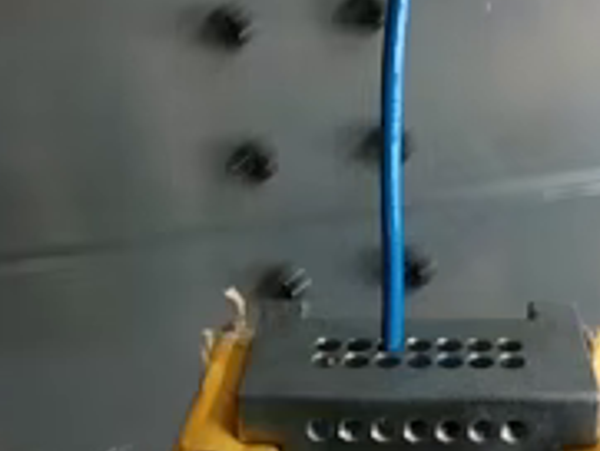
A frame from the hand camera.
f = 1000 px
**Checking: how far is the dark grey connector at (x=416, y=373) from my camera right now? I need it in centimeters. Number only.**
11.4

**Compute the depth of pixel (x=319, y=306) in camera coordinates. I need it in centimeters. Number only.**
23.4

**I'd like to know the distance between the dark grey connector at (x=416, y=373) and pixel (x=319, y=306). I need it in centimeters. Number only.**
12.0

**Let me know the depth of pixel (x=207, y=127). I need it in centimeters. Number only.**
22.6

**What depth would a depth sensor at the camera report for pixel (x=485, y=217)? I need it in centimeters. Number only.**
22.6

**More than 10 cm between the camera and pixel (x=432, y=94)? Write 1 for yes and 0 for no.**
1

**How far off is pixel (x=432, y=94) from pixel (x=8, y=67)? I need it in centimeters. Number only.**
9.3

